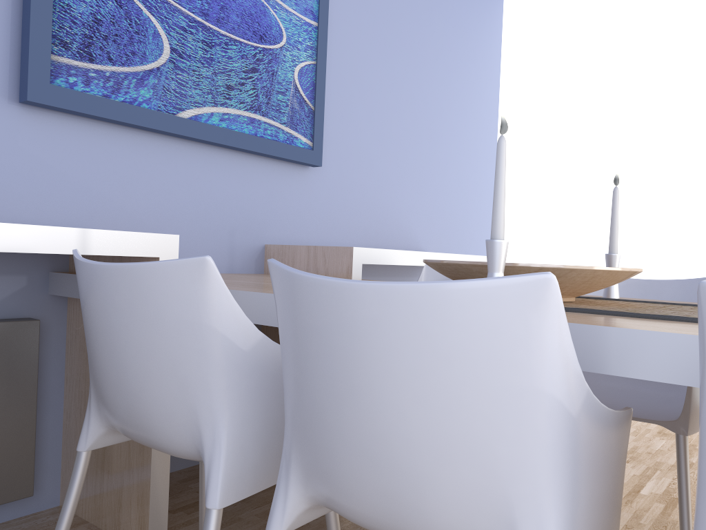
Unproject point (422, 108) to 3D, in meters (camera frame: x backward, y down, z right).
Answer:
(-3.45, -0.89, 0.40)

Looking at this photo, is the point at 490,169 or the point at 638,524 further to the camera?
the point at 490,169

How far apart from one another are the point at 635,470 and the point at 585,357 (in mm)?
1890

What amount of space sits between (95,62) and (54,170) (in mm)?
349

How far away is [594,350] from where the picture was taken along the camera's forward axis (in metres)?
0.86

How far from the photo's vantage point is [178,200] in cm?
218

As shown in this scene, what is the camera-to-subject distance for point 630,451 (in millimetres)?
2699

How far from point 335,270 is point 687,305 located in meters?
1.21

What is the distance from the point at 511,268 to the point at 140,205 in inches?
52.8

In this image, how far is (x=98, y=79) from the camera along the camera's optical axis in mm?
1852

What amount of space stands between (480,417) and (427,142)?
296cm

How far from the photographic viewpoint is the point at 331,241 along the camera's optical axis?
287cm

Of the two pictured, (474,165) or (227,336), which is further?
(474,165)

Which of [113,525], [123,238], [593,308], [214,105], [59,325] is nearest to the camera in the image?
[593,308]

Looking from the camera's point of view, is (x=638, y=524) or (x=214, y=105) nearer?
(x=638, y=524)

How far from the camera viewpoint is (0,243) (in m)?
1.28

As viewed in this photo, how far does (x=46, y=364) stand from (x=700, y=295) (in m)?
1.79

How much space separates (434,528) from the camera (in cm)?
76

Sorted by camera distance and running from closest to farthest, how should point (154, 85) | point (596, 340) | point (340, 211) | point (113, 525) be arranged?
1. point (596, 340)
2. point (113, 525)
3. point (154, 85)
4. point (340, 211)

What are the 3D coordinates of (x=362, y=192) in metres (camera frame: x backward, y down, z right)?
(-3.04, -0.36, 0.05)

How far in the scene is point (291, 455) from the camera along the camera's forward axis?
929 millimetres

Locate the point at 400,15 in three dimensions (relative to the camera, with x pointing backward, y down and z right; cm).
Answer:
(-324, -132, 25)

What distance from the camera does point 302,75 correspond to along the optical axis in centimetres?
256
